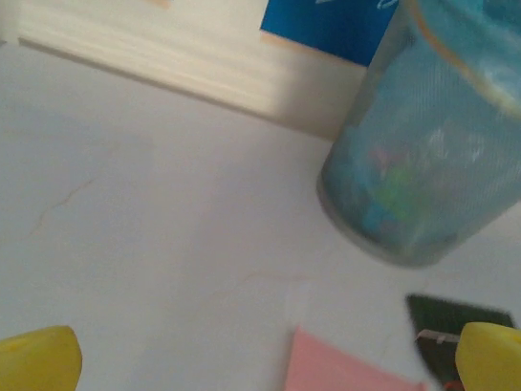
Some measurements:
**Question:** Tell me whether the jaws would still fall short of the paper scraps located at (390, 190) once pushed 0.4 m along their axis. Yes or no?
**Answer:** no

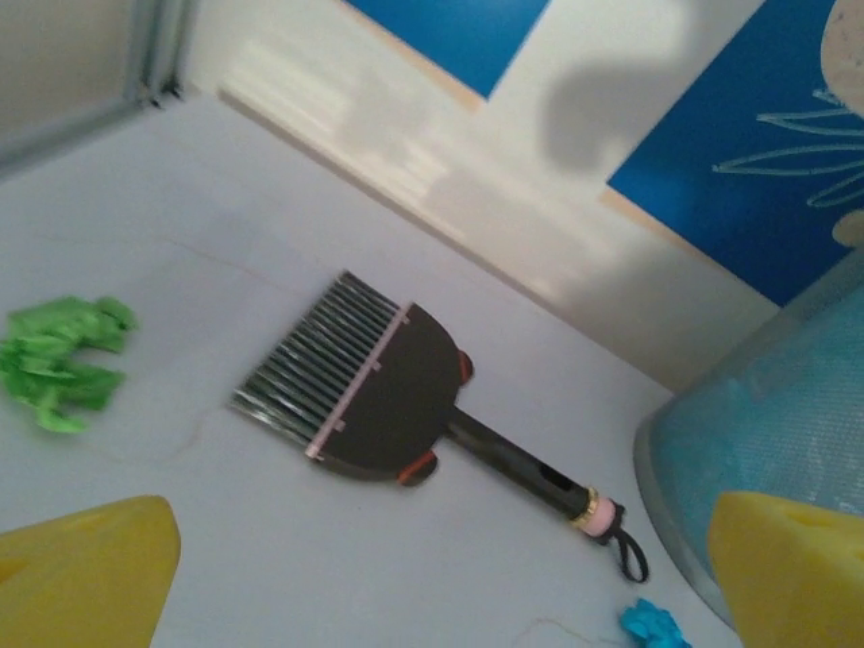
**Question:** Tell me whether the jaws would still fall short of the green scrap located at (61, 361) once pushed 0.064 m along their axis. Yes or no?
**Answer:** yes

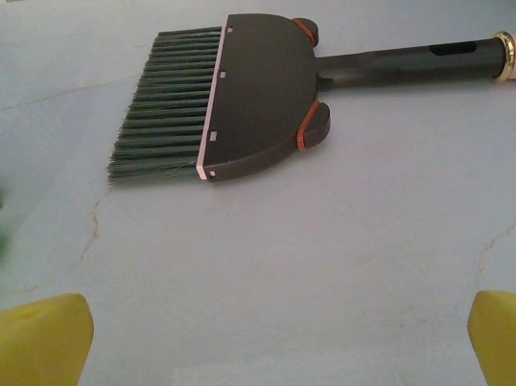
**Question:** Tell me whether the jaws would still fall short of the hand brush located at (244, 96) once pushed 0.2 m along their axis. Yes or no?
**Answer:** no

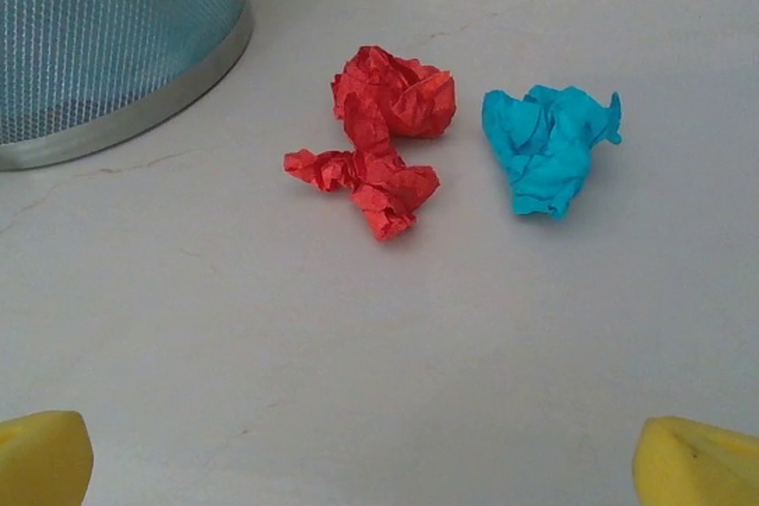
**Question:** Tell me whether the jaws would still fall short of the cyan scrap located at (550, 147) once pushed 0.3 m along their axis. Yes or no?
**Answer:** no

